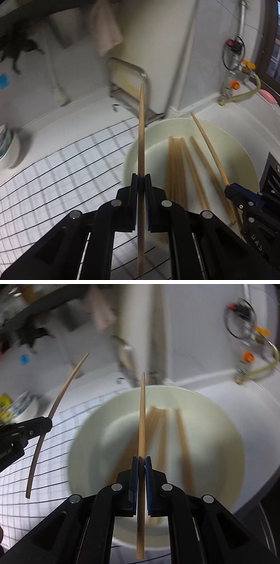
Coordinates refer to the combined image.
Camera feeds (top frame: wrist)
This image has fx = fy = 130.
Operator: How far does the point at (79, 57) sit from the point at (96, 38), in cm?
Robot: Somewhere around 9.7 cm.
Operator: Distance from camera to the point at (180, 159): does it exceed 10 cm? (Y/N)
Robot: Y
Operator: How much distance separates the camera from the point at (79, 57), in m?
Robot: Estimated at 0.328 m.
